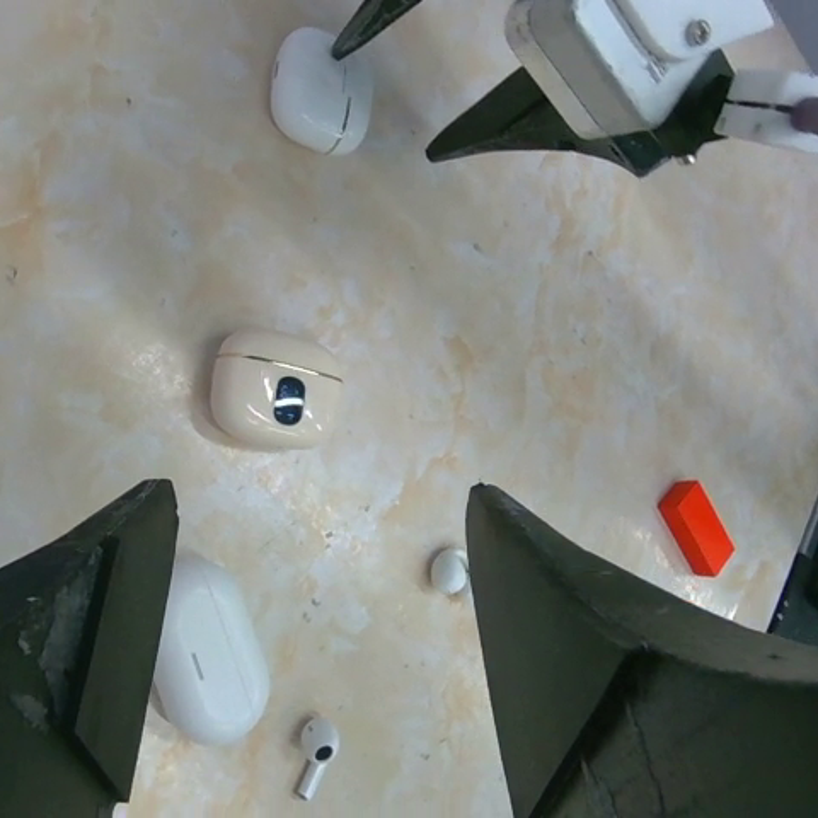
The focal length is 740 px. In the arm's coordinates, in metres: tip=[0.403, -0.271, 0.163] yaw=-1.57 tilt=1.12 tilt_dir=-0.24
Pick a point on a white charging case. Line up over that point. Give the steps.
White charging case: at (210, 673)
Going straight down, the gripper lands at: (143, 528)
Offset right in the image ≈ 0.021 m
Offset up in the image ≈ -0.051 m
Image right, in the arm's axes = (cos(yaw), sin(yaw)) = (cos(-1.57), sin(-1.57)) = (0.001, -1.000)
Image up, in the arm's axes = (-sin(yaw), cos(yaw)) = (1.000, 0.001)
Move = offset right * image right + offset up * image up = 0.021 * (0.001, -1.000) + (-0.051) * (1.000, 0.001) = (-0.051, -0.021) m
New position = tip + move = (0.403, -0.271) + (-0.051, -0.021) = (0.352, -0.292) m
Length of the move = sqrt((-0.051)^2 + (-0.021)^2) = 0.055 m
Lined up to begin with (within 0.02 m)? 0.055 >= 0.02, so no
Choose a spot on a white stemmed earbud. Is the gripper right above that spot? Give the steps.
White stemmed earbud: at (321, 733)
Going straight down, the gripper lands at: (143, 528)
Offset right in the image ≈ 0.072 m
Offset up in the image ≈ -0.079 m
Image right, in the arm's axes = (cos(yaw), sin(yaw)) = (cos(-1.57), sin(-1.57)) = (0.001, -1.000)
Image up, in the arm's axes = (-sin(yaw), cos(yaw)) = (1.000, 0.001)
Move = offset right * image right + offset up * image up = 0.072 * (0.001, -1.000) + (-0.079) * (1.000, 0.001) = (-0.079, -0.072) m
New position = tip + move = (0.403, -0.271) + (-0.079, -0.072) = (0.324, -0.343) m
Length of the move = sqrt((-0.079)^2 + (-0.072)^2) = 0.107 m
Lined up (within 0.02 m)? 0.107 >= 0.02, so no
